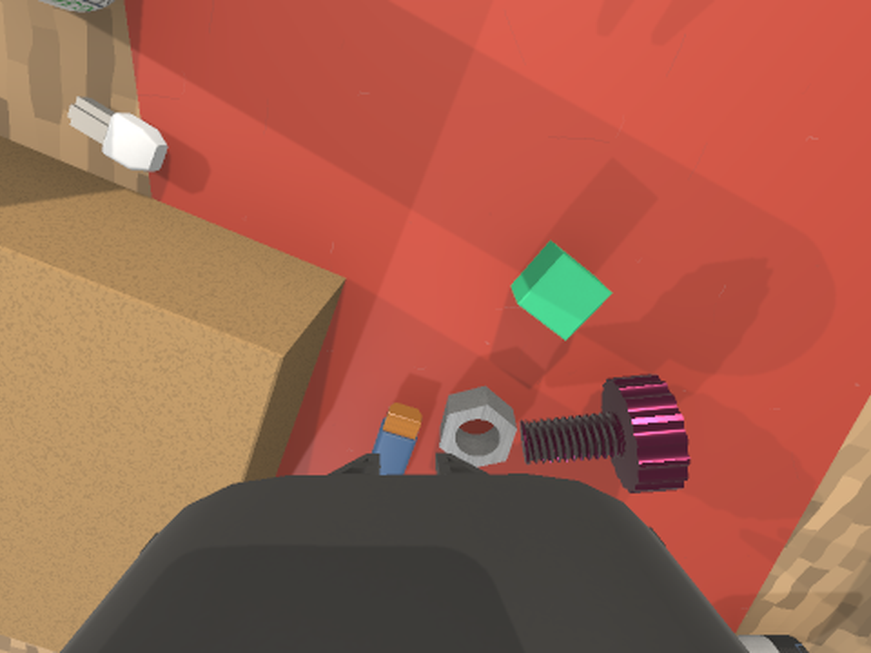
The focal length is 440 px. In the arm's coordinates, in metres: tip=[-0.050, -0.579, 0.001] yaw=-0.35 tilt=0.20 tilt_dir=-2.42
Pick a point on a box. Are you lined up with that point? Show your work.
Box: at (42, 370)
Where the gripper would land: (426, 335)
Gap right in the picture ≈ -0.109 m
Gap up in the picture ≈ 0.018 m, ignoring height (the point only appears below the landing spot because of the viewpoint)
Picture right, in the arm's axes = (cos(yaw), sin(yaw)) = (cos(-0.35), sin(-0.35)) = (0.939, -0.343)
Picture up, in the arm's axes = (-sin(yaw), cos(yaw)) = (0.343, 0.939)
Move = gap right * picture right + gap up * picture up = -0.109 * (0.939, -0.343) + 0.018 * (0.343, 0.939) = (-0.096, 0.054) m
Goal = tip + move = (-0.050, -0.579) + (-0.096, 0.054) = (-0.146, -0.525) m
Length of the move = sqrt((-0.096)^2 + 0.054^2) = 0.110 m
Lined up (within 0.02 m)? 0.110 >= 0.02, so no
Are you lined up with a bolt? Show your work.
Bolt: at (621, 432)
Where the gripper would land: (426, 335)
Gap right in the picture ≈ 0.083 m
Gap up in the picture ≈ -0.026 m
Picture right, in the arm's axes = (cos(yaw), sin(yaw)) = (cos(-0.35), sin(-0.35)) = (0.939, -0.343)
Picture up, in the arm's axes = (-sin(yaw), cos(yaw)) = (0.343, 0.939)
Move = gap right * picture right + gap up * picture up = 0.083 * (0.939, -0.343) + (-0.026) * (0.343, 0.939) = (0.069, -0.053) m
Goal = tip + move = (-0.050, -0.579) + (0.069, -0.053) = (0.019, -0.632) m
Length of the move = sqrt(0.069^2 + (-0.053)^2) = 0.087 m
Lined up (within 0.02 m)? 0.087 >= 0.02, so no
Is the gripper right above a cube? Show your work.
Cube: at (559, 291)
Where the gripper would land: (426, 335)
Gap right in the picture ≈ 0.051 m
Gap up in the picture ≈ 0.032 m
Picture right, in the arm's axes = (cos(yaw), sin(yaw)) = (cos(-0.35), sin(-0.35)) = (0.939, -0.343)
Picture up, in the arm's axes = (-sin(yaw), cos(yaw)) = (0.343, 0.939)
Move = gap right * picture right + gap up * picture up = 0.051 * (0.939, -0.343) + 0.032 * (0.343, 0.939) = (0.059, 0.013) m
Goal = tip + move = (-0.050, -0.579) + (0.059, 0.013) = (0.009, -0.566) m
Length of the move = sqrt(0.059^2 + 0.013^2) = 0.060 m
Lined up (within 0.02 m)? 0.060 >= 0.02, so no
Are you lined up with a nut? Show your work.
Nut: at (478, 443)
Where the gripper would land: (426, 335)
Gap right in the picture ≈ 0.027 m
Gap up in the picture ≈ -0.053 m
Picture right, in the arm's axes = (cos(yaw), sin(yaw)) = (cos(-0.35), sin(-0.35)) = (0.939, -0.343)
Picture up, in the arm's axes = (-sin(yaw), cos(yaw)) = (0.343, 0.939)
Move = gap right * picture right + gap up * picture up = 0.027 * (0.939, -0.343) + (-0.053) * (0.343, 0.939) = (0.007, -0.059) m
Goal = tip + move = (-0.050, -0.579) + (0.007, -0.059) = (-0.043, -0.638) m
Length of the move = sqrt(0.007^2 + (-0.059)^2) = 0.059 m
Lined up (within 0.02 m)? 0.059 >= 0.02, so no
